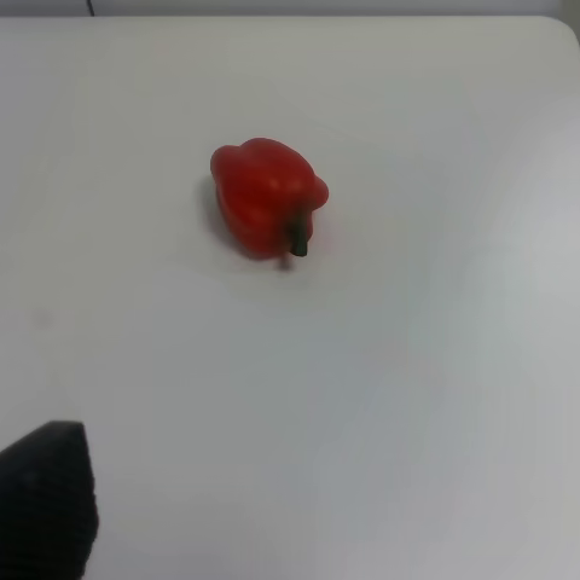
To bring the tool in line with the pepper, nudge it left.
The approach-axis offset between the TCP and the pepper is 29.8 cm.
